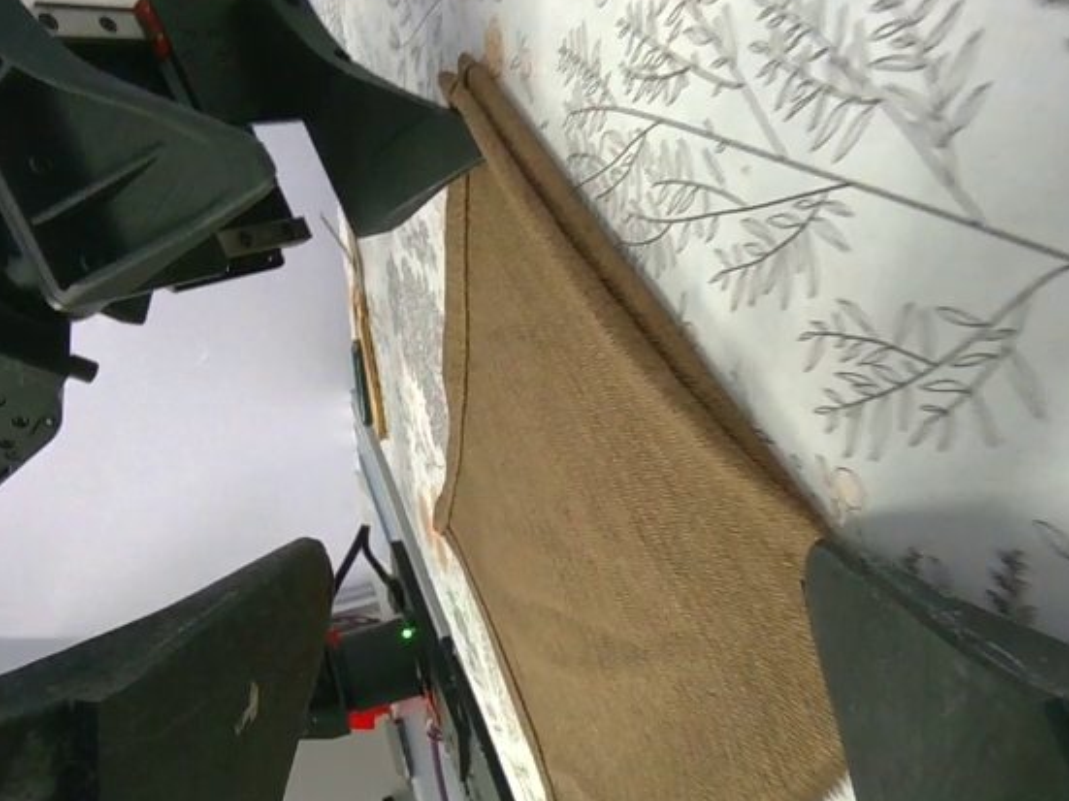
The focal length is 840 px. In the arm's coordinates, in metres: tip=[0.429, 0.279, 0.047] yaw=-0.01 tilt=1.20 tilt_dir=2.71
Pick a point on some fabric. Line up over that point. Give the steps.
Fabric: pixel (625, 520)
Going straight down, the gripper lands at: (762, 499)
Offset right in the image ≈ -0.059 m
Offset up in the image ≈ -0.040 m
Image right, in the arm's axes = (cos(yaw), sin(yaw)) = (cos(-0.01), sin(-0.01)) = (1.000, -0.010)
Image up, in the arm's axes = (-sin(yaw), cos(yaw)) = (0.010, 1.000)
Move = offset right × image right + offset up × image up = -0.059 × (1.000, -0.010) + (-0.040) × (0.010, 1.000) = (-0.059, -0.039) m
New position = tip + move = (0.429, 0.279) + (-0.059, -0.039) = (0.370, 0.240) m
Distance to move = √((-0.059)² + (-0.039)²) = 0.071 m
Lined up to begin with (within 0.02 m)? 0.071 ≥ 0.02, so no
